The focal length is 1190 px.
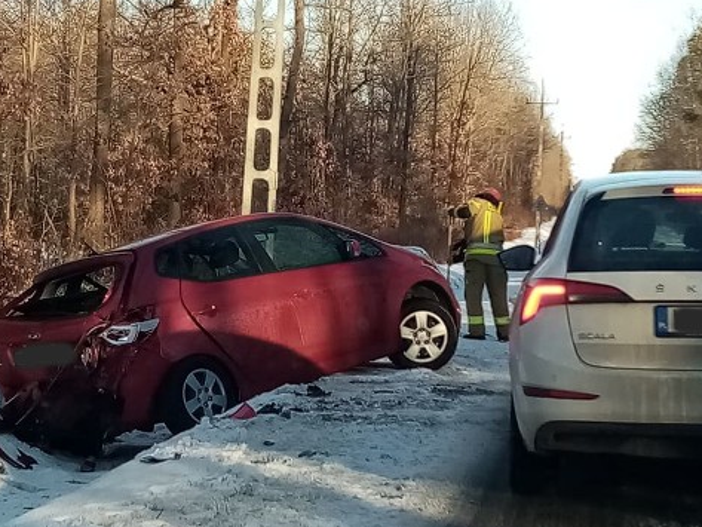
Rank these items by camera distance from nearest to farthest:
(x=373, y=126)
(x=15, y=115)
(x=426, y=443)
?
(x=426, y=443) → (x=15, y=115) → (x=373, y=126)

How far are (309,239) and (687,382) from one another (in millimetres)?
5187

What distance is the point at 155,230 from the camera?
22717 mm

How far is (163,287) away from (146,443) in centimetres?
116

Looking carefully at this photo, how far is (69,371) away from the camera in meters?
8.69

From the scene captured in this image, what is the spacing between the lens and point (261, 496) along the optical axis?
20.9 ft

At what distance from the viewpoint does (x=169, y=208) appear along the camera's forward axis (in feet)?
76.8

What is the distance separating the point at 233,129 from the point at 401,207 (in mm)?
14673

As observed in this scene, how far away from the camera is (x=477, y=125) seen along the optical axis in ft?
195

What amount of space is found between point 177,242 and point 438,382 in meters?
2.77

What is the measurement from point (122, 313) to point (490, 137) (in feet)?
201

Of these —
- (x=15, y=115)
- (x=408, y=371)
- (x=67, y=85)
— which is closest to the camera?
(x=408, y=371)

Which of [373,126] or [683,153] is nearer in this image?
[373,126]

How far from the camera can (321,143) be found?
29.3 m

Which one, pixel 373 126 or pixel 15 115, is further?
pixel 373 126

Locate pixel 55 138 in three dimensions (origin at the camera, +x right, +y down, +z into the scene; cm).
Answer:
(-790, -334, 3186)

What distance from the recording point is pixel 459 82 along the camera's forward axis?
5234 cm

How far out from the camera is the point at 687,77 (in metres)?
75.8

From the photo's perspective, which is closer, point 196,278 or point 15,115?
point 196,278

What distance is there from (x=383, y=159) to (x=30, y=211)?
47.3 feet

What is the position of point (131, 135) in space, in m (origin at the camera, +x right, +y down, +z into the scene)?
(-4.28, -2.49, 23.16)

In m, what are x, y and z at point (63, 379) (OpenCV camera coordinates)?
(-2.09, 0.84, 8.71)

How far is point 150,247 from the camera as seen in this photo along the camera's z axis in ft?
30.0
